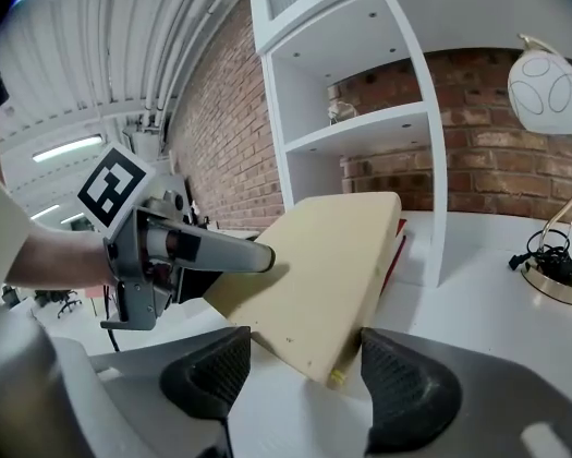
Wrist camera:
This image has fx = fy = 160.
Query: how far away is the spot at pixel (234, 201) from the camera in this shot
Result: Approximately 1.201 meters.
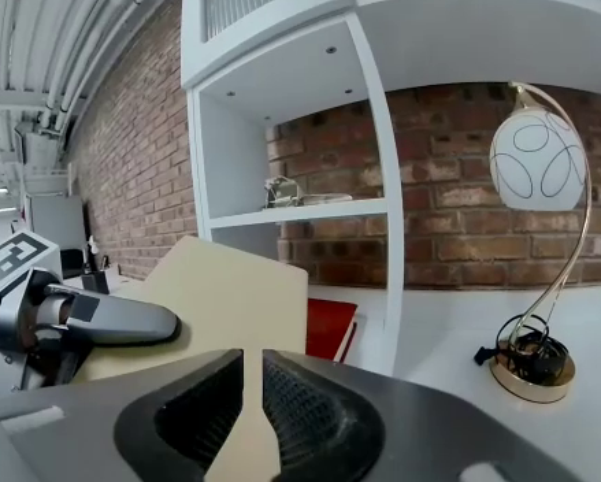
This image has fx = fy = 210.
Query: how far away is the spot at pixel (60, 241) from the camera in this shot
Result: Approximately 1.059 meters.
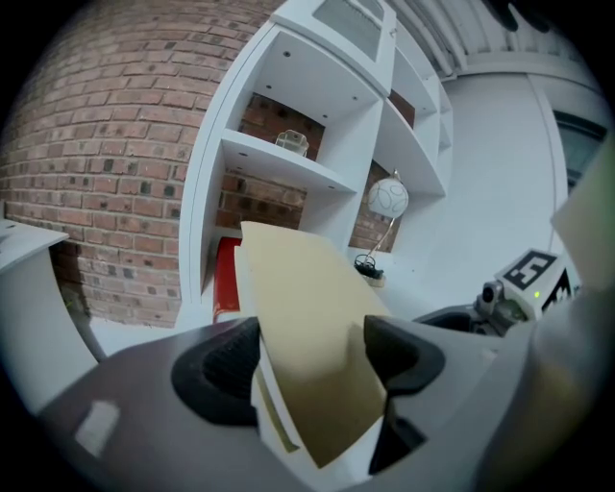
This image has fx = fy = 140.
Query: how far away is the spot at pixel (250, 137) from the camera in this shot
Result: Approximately 0.160 meters.
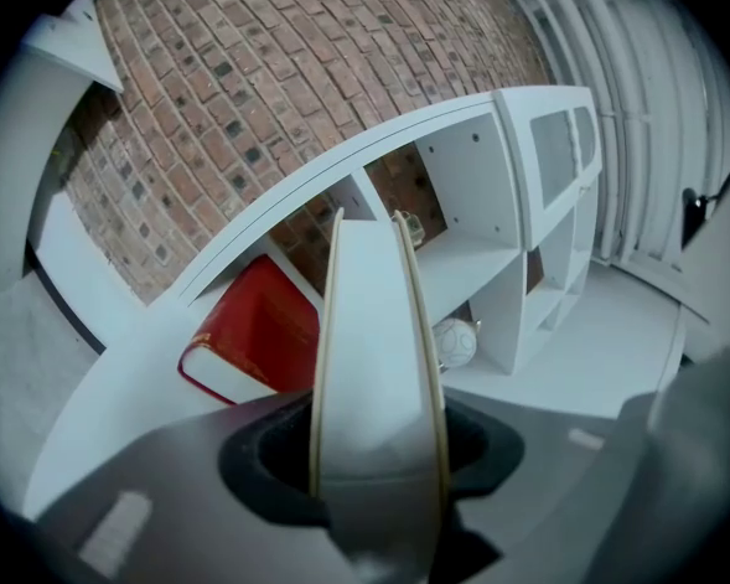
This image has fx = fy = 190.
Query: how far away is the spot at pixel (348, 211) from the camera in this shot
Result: Approximately 0.317 meters.
